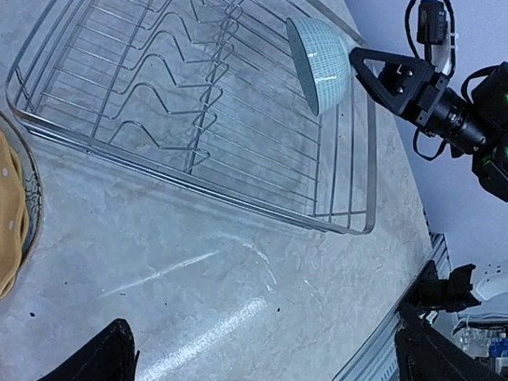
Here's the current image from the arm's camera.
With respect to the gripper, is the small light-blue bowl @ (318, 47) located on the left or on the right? Looks like right.
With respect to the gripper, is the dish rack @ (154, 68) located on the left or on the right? Looks like left.
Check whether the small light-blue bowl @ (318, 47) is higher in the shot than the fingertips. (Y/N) Y.
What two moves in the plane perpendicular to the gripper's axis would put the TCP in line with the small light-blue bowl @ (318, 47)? It's 2.1 in to the right and 2.6 in up.
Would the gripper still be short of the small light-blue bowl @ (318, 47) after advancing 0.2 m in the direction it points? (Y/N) Y.
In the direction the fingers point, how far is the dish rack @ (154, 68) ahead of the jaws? 12.6 in or so.
